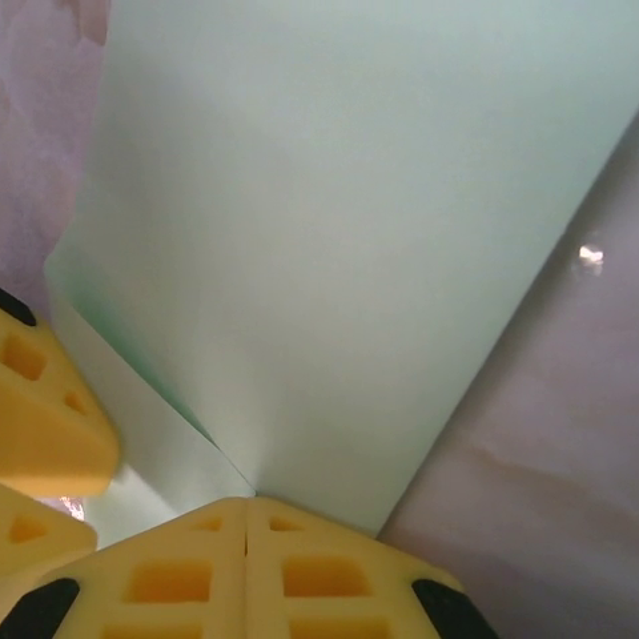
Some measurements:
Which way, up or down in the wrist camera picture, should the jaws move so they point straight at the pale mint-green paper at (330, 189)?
up

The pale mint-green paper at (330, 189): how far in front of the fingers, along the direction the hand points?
approximately 1.3 centimeters

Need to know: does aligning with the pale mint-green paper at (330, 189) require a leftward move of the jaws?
no

